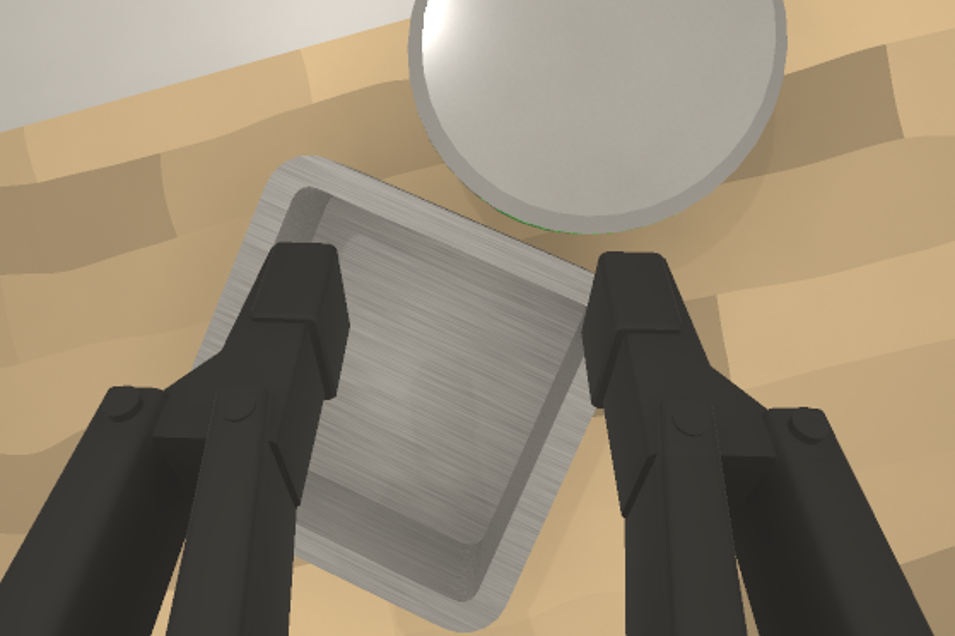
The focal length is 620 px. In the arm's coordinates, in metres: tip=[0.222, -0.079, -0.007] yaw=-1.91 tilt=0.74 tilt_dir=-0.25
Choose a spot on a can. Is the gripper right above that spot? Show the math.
Can: pixel (597, 45)
Going straight down, the gripper lands at: (485, 270)
Error right in the image ~ 0.025 m
Error up in the image ~ 0.053 m
Image right, in the arm's axes = (cos(yaw), sin(yaw)) = (cos(-1.91), sin(-1.91)) = (-0.333, -0.943)
Image up, in the arm's axes = (-sin(yaw), cos(yaw)) = (0.943, -0.333)
Move = error right * image right + error up * image up = 0.025 * (-0.333, -0.943) + 0.053 * (0.943, -0.333) = (0.042, -0.041) m
Goal = tip + move = (0.222, -0.079) + (0.042, -0.041) = (0.264, -0.120) m
Length of the move = sqrt(0.042**2 + (-0.041)**2) = 0.059 m
Lined up (within 0.02 m)? 0.059 >= 0.02, so no
